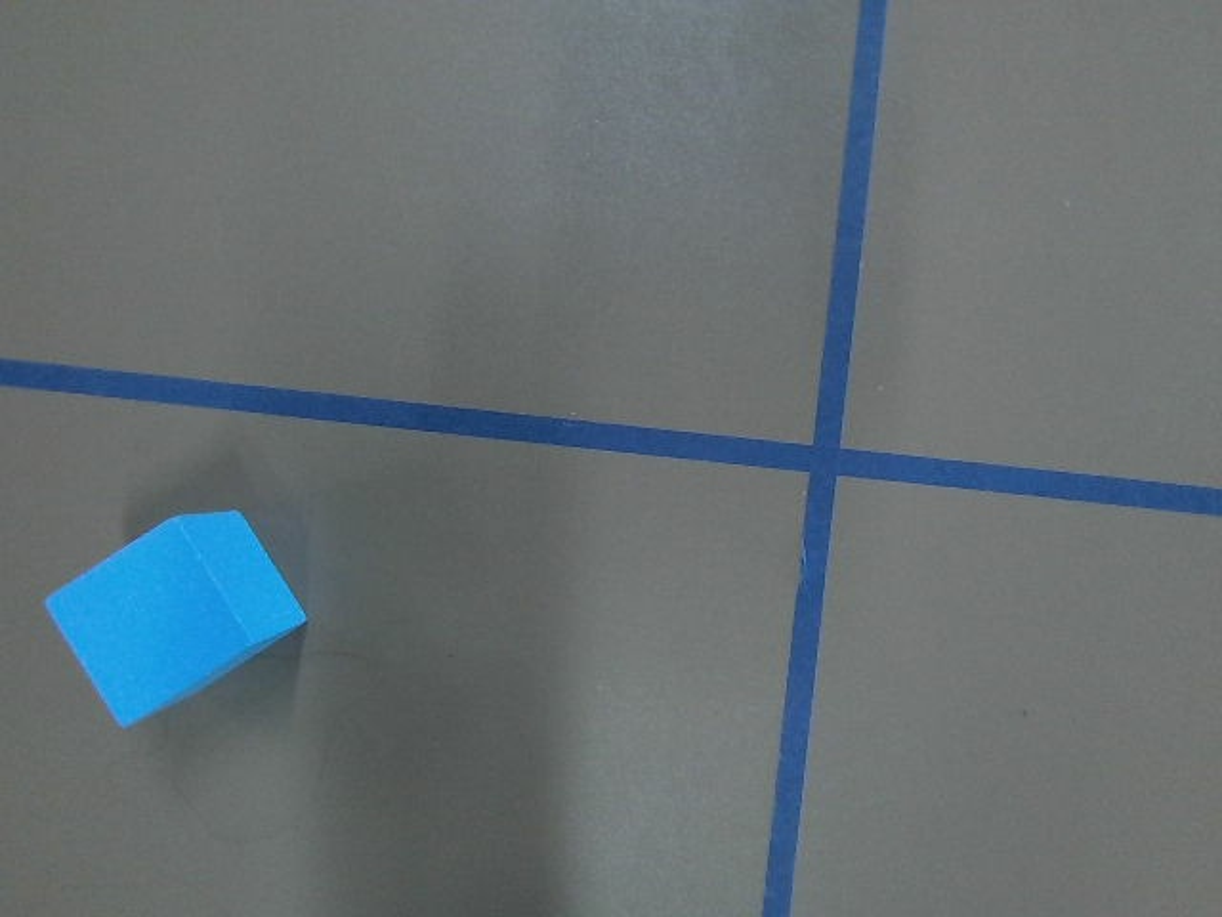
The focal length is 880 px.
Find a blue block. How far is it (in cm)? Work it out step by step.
Pixel: (176, 610)
Edge pixels: (133, 544), (216, 676)
Size in the image = √((216 - 133)² + (676 - 544)²) = 156 px
Physical size ≈ 4.9 cm
Distance from the camera = focal length × physical size / size in the image = 880 × 4.9 / 156 = 27.6 cm
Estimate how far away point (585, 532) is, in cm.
32.5
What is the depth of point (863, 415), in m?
0.324
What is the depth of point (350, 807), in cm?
32.5
